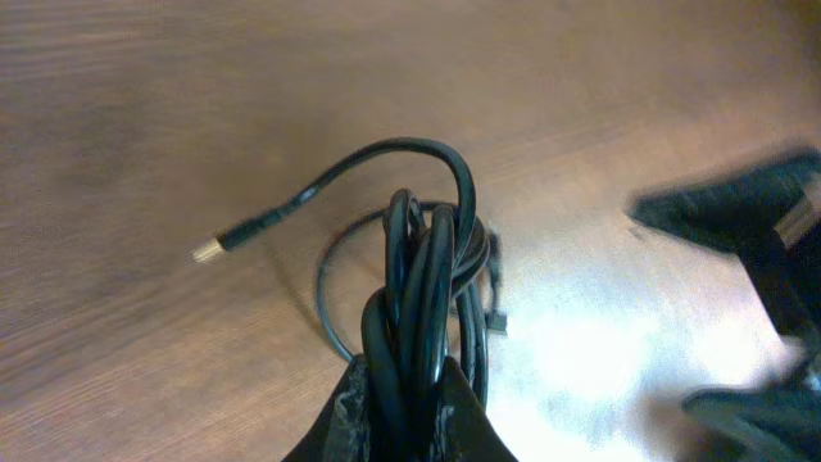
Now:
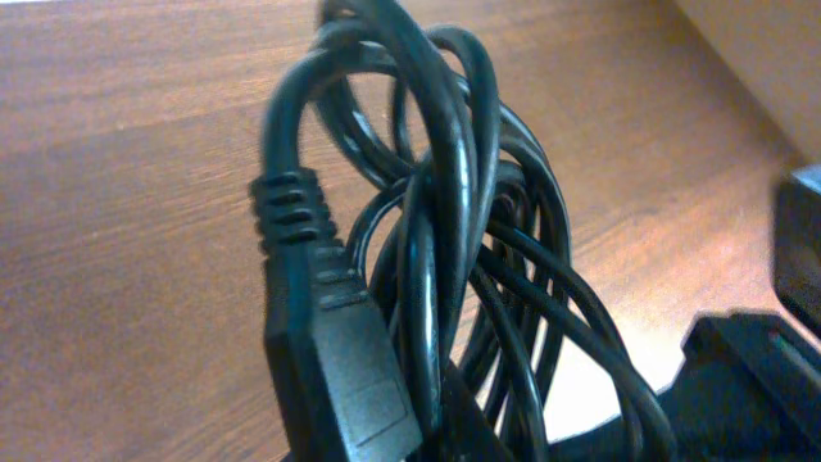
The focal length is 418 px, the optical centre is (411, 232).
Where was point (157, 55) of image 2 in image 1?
out of view
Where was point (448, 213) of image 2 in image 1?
moved
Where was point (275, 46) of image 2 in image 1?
out of view
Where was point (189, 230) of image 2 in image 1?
[204, 49]
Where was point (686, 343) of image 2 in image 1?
moved
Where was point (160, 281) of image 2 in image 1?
[173, 102]
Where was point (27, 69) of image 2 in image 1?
out of view
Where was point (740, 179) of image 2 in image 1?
[786, 101]
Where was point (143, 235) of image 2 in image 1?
[151, 46]
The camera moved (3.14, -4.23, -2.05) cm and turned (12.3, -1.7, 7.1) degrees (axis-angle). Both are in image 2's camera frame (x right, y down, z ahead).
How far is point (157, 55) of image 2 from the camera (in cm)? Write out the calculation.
In image 1: out of view, so can't triangulate
Depth ~ 37.8 cm
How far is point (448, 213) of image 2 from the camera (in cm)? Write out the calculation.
In image 1: it moved, so can't triangulate
Depth ~ 8.3 cm
